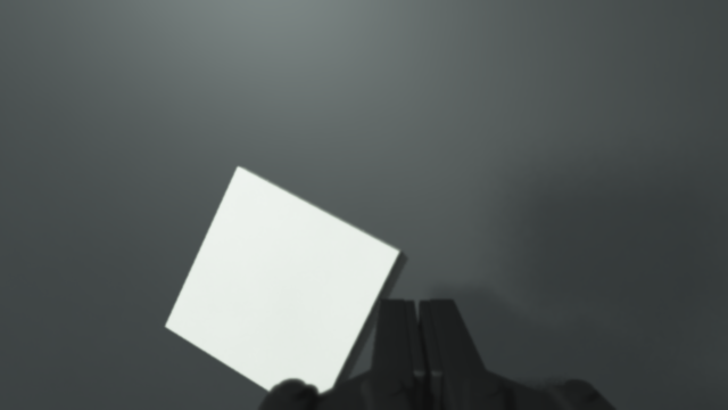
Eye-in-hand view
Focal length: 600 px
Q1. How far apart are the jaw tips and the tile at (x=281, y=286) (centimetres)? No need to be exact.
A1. 7 cm in a straight line.

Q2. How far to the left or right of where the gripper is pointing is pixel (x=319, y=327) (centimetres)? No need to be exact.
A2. It's 3 cm to the left.

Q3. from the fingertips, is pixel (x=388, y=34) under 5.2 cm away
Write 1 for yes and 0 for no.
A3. 0

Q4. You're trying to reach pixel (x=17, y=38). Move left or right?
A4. Left, as far as I can tell.

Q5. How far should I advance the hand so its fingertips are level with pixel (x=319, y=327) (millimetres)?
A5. 50 mm in the pointing direction.

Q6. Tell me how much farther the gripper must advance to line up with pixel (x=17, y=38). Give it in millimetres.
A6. Estimated 109 mm.

